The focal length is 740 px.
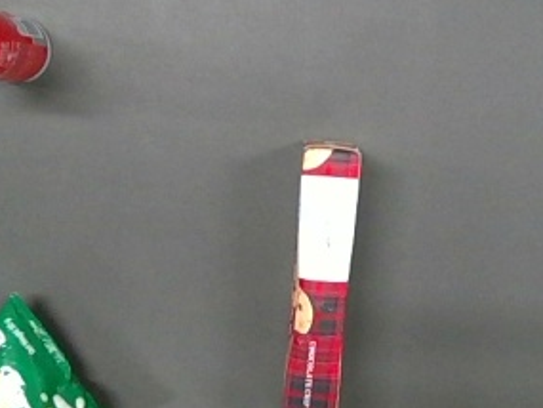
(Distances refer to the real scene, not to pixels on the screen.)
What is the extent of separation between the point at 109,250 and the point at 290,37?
0.225 m

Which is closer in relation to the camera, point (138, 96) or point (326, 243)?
point (326, 243)

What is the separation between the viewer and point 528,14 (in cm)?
56.1

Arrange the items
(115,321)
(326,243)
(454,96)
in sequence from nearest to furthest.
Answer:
(326,243)
(454,96)
(115,321)

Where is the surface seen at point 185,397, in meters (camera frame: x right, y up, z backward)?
(-0.071, -0.161, -0.619)

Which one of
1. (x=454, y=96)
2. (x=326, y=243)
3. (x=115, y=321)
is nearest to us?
(x=326, y=243)

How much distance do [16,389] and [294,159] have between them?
0.910 ft

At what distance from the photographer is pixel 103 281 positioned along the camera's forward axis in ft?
2.010

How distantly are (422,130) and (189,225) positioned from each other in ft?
0.659

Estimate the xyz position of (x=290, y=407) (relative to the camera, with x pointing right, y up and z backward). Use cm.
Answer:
(1.4, -14.5, -52.8)

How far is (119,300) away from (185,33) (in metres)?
0.223

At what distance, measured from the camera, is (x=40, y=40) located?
57.6 centimetres

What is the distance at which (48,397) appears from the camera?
22.72 inches

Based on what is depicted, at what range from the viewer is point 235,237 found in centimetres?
60.1

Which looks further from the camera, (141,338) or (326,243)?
(141,338)

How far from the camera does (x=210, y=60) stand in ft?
1.919

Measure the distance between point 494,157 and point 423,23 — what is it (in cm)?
11.8

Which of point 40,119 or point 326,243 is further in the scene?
point 40,119

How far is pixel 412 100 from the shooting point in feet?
1.890

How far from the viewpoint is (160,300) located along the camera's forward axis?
24.07 inches

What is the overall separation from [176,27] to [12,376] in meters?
0.297

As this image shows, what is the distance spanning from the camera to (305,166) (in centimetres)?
50.6

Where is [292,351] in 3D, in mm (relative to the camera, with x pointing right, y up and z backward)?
(15, -105, -525)
